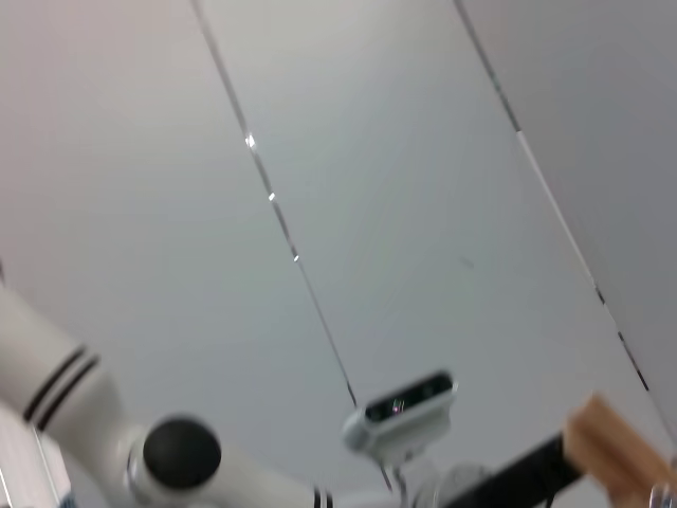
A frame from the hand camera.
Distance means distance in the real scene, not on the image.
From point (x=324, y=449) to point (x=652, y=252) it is 52 cm.
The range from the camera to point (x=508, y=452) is 92 cm.
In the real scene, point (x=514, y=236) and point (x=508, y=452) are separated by 32 cm, point to point.
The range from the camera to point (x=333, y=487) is 88 cm.
